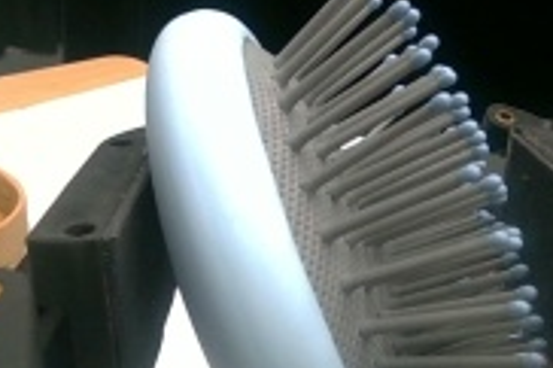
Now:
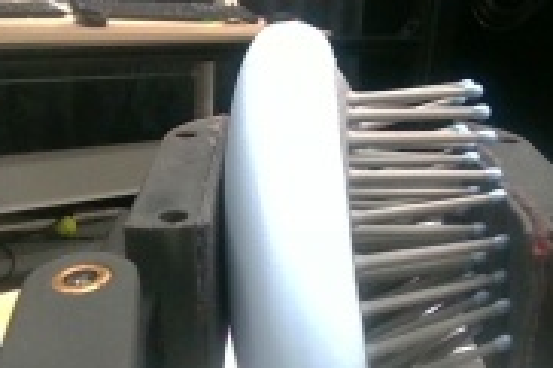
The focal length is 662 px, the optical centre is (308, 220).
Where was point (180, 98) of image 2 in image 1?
out of view
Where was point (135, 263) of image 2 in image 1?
on the gripper
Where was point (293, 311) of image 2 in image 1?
moved
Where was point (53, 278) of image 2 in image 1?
on the gripper
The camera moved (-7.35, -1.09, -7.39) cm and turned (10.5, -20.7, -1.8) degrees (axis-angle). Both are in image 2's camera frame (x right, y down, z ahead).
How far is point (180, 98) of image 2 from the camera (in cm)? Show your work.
Same point in image 1: out of view, so can't triangulate
Depth by eye ≈ 193.7 cm
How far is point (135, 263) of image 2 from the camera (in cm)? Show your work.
Same point in image 1: it moves with the camera, so can't triangulate
Depth by eye ≈ 8.3 cm
